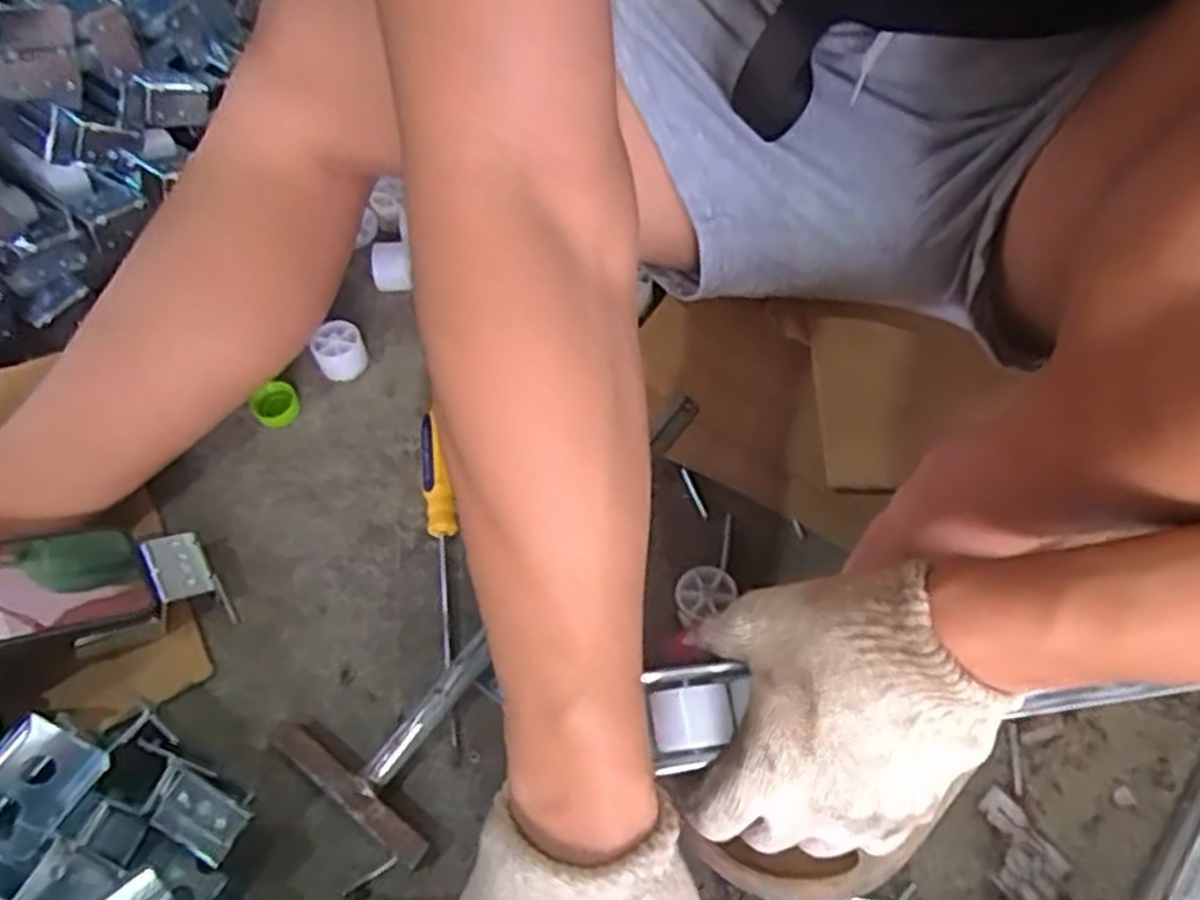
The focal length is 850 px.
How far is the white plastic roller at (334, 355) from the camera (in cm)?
59.4
